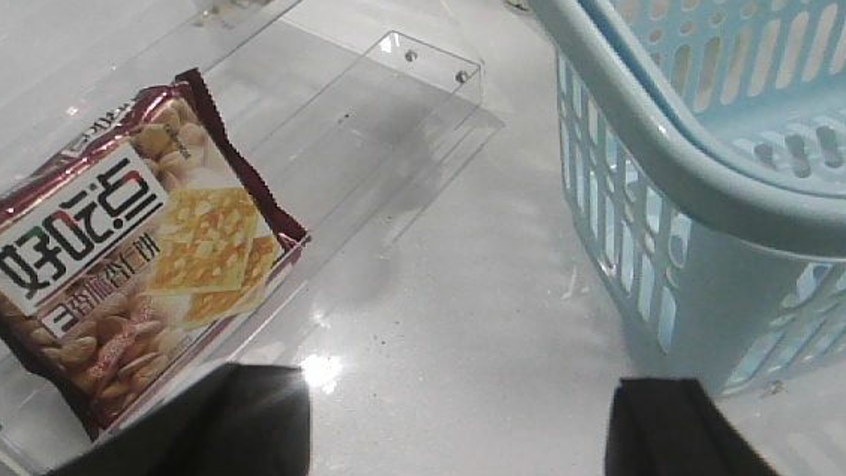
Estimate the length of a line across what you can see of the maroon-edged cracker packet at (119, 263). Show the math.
True size ~ 13.9 cm
Edge pixels: (6, 343), (254, 169)
Size in the image = sqrt((254 - 6)**2 + (343 - 169)**2) = 303 px
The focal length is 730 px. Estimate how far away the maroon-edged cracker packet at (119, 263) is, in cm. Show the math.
Distance from the camera = focal length * true size / size in the image = 730 * 13.9 / 303 = 33.5 cm
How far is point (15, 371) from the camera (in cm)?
40.5
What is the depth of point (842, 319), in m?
0.319
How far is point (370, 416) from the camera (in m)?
0.377
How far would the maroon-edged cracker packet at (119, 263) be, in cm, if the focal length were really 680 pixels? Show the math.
Distance from the camera = focal length * true size / size in the image = 680 * 13.9 / 303 = 31.2 cm
